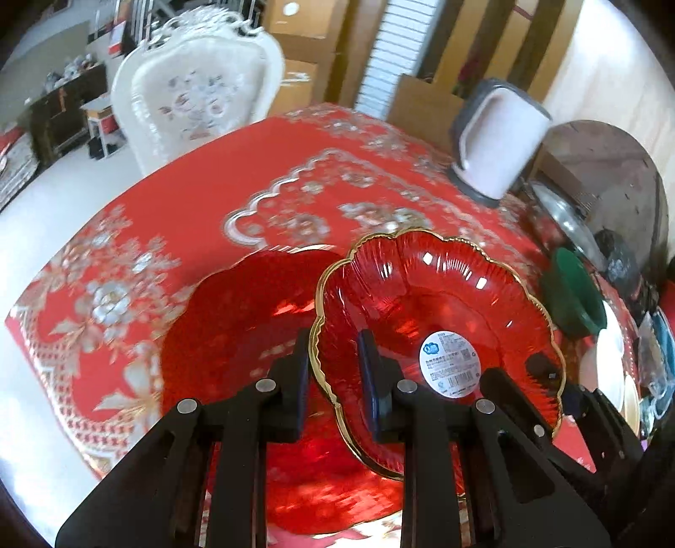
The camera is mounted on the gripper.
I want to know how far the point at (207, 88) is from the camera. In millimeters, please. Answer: It's roughly 499 millimeters from the lens.
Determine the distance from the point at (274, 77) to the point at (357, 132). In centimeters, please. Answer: It comes to 35.1 centimeters.
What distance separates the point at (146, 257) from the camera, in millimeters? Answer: I'd say 213 millimeters.
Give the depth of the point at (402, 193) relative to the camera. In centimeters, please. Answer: Roughly 37.8 centimeters.
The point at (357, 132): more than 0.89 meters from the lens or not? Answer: No
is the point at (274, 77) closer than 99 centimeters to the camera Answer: Yes
